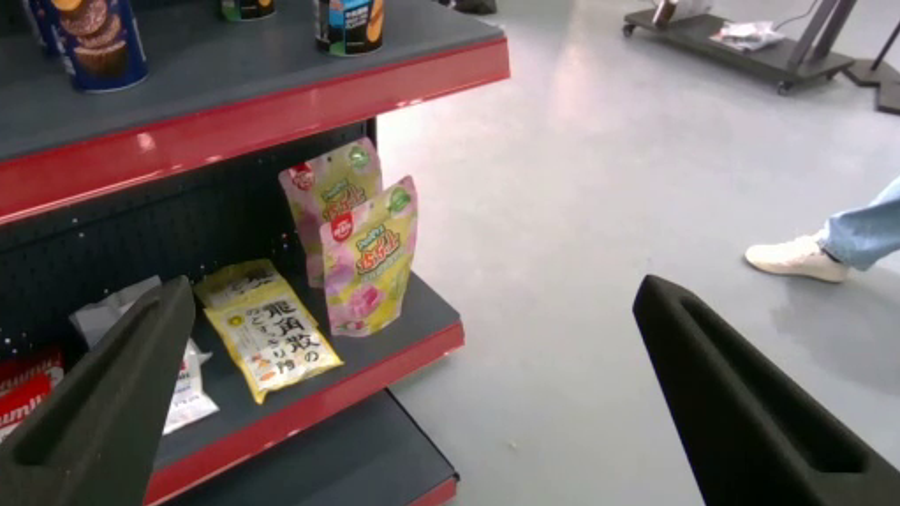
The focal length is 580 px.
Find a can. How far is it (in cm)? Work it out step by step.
Position in the image: (351, 37)
Endpoints: (316, 28), (383, 28)
Size in pixels = 383 - 316 = 67 px
Actual size ≈ 5.8 cm
Depth = focal length * actual size / size in pixels = 580 * 5.8 / 67 = 50.2 cm
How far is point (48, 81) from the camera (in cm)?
50.3
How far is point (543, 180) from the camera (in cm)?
204.9
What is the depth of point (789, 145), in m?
2.158
